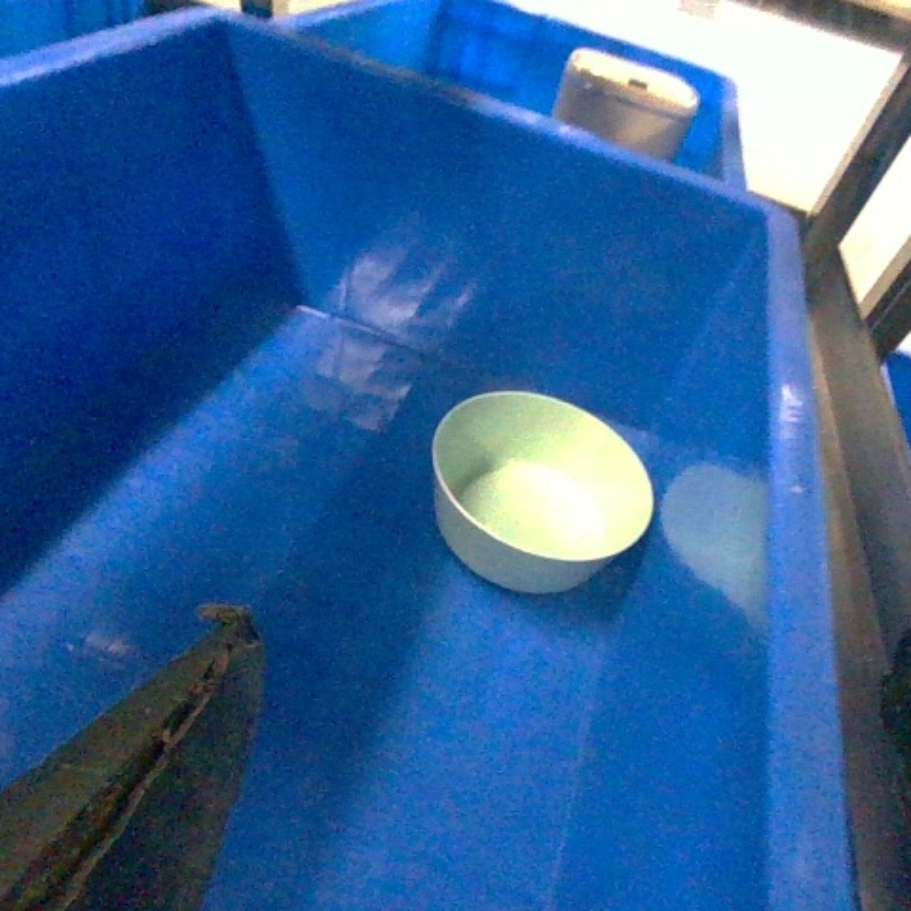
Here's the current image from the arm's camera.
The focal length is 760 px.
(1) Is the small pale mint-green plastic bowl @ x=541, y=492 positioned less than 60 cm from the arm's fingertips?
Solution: Yes
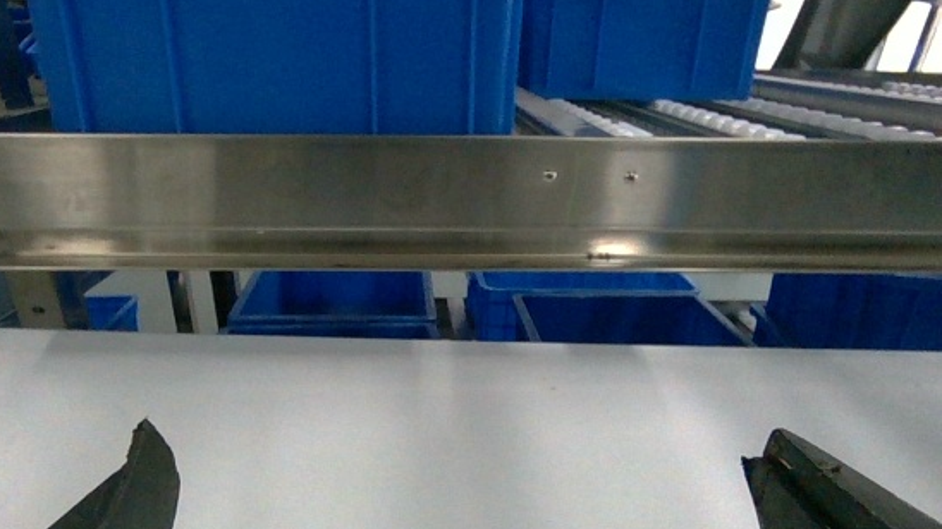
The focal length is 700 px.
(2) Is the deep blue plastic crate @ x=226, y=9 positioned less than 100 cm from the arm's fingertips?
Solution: Yes
